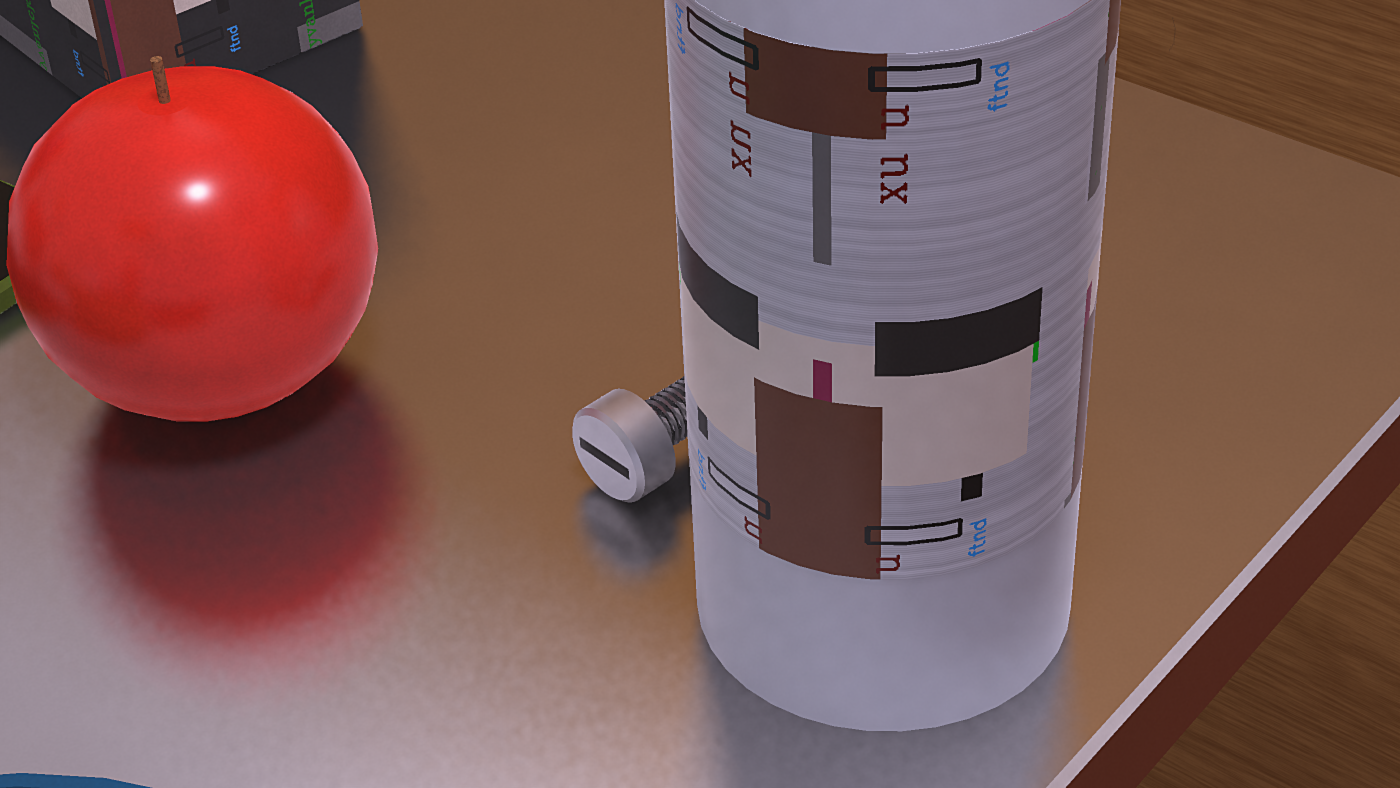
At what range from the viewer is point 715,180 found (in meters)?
0.40

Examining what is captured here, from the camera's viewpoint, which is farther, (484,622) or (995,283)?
(484,622)

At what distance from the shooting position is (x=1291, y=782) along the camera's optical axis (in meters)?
0.86

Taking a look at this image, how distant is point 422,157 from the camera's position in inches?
24.54

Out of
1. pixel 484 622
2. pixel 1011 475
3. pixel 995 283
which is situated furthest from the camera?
pixel 484 622

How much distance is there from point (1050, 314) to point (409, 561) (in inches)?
6.30

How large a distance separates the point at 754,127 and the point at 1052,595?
0.13 meters

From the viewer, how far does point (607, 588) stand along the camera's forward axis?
49.4cm

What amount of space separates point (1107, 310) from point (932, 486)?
0.15 m

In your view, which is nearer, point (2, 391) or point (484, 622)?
point (484, 622)

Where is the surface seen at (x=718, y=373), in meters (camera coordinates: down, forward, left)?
(-0.004, 0.426, -0.003)

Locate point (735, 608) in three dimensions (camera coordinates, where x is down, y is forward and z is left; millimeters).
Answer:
(41, 459, -7)

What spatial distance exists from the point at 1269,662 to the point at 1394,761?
0.05 m

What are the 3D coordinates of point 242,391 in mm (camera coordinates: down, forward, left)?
(-1, 513, 98)

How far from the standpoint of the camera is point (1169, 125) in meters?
0.62

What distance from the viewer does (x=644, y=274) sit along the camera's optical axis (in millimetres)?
579

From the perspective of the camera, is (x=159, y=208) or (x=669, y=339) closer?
(x=159, y=208)

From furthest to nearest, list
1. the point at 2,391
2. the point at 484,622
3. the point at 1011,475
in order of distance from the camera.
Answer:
the point at 2,391, the point at 484,622, the point at 1011,475

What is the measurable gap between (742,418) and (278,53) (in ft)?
0.93

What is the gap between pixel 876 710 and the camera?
1.497ft

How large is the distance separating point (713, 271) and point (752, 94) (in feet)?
0.14

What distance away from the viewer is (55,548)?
0.51m

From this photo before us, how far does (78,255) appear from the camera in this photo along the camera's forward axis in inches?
19.50
